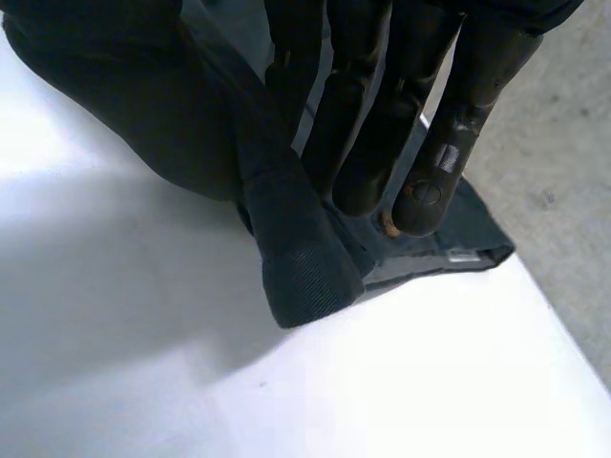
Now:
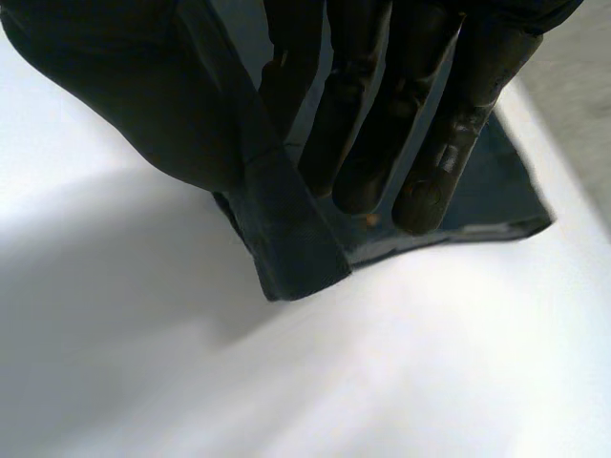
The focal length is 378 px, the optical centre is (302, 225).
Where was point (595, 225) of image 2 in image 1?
[553, 319]
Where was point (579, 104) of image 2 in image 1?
[522, 194]
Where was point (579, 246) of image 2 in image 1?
[548, 348]
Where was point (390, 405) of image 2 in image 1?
out of view
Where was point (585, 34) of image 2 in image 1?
[520, 129]
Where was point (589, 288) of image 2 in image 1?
[569, 402]
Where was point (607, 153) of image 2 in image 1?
[555, 243]
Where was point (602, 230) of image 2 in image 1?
[560, 323]
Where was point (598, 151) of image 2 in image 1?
[545, 241]
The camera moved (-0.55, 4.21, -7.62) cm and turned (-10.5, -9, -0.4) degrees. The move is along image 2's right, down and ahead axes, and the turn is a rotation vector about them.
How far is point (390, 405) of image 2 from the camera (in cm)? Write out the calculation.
Same point in image 1: out of view, so can't triangulate
Depth by eye: about 21.8 cm
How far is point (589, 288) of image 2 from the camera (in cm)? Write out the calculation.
Same point in image 1: (569, 402)
Lens distortion: small
Without the rotation = (569, 402) rotated by (10.5, 9, 0.4) degrees = (644, 343)
Disparity in x = 644 - 589 = 55 px
Pixels from centre = 644 - 302 = 342 px
Depth = (focal length * move right - pixels from centre * move ahead) / disparity = (378 * (-0.55) - 342 * (-7.62)) / 55 = (-207.9 - (-2606.04)) / 55 = 2398.14 / 55 = 43.6 cm
